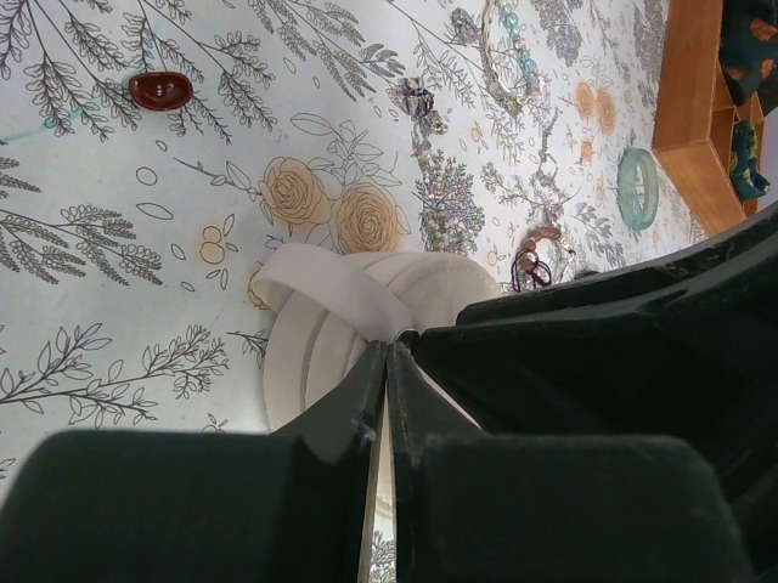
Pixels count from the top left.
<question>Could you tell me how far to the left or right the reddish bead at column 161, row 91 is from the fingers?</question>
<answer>Left: 6.9 centimeters</answer>
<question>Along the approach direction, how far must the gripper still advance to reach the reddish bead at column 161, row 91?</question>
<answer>6.5 centimeters</answer>
